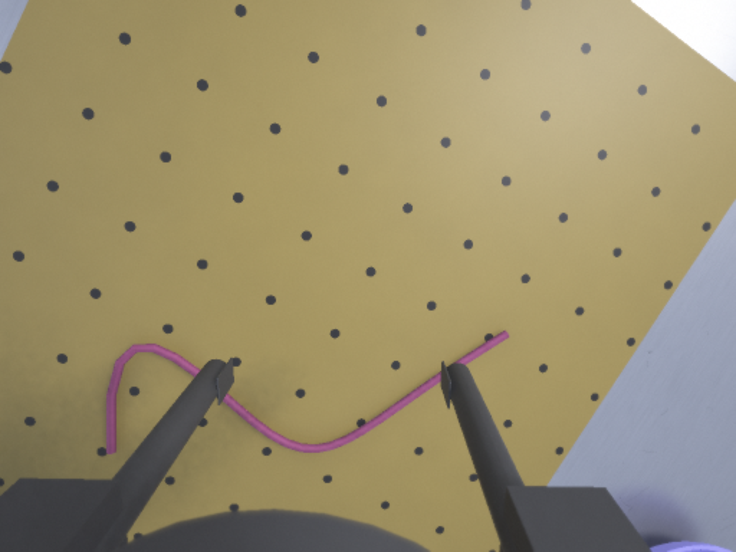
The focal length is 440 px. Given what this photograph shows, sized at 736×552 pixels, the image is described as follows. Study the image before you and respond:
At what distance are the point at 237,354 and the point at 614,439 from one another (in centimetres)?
24.0

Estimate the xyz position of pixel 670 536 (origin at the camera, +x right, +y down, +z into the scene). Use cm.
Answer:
(20.5, 17.7, 29.8)

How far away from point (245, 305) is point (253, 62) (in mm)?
125

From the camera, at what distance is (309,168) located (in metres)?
0.232

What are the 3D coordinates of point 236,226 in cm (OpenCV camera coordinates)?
(-7.0, -2.6, 23.3)

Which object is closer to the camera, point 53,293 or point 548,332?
point 53,293

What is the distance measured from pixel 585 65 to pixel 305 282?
0.193 m

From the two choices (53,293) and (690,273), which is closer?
(53,293)

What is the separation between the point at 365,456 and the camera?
264 mm

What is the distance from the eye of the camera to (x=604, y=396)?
27.4cm

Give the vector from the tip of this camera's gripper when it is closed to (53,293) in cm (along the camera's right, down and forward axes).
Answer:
(-15.3, -2.3, 7.9)

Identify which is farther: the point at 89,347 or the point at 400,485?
the point at 400,485

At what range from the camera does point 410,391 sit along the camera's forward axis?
26.0 cm

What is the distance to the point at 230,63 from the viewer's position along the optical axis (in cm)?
22.0

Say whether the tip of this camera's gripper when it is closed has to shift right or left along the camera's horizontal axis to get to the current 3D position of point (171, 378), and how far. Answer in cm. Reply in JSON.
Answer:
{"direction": "left", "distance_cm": 9.8}

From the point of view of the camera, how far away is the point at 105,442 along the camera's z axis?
246 millimetres

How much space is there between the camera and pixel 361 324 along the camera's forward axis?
250 mm

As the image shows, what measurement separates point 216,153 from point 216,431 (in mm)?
155

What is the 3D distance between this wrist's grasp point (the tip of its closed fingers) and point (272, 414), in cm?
12.1

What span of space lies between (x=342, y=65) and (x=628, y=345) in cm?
23.4

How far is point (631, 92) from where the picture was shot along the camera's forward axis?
0.244 m

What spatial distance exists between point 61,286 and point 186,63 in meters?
0.131

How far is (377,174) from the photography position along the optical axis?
0.237m

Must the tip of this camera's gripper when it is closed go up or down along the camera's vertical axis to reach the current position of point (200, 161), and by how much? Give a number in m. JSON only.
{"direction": "up", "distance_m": 0.091}

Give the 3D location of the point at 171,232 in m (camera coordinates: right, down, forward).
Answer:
(-0.103, -0.023, 0.230)
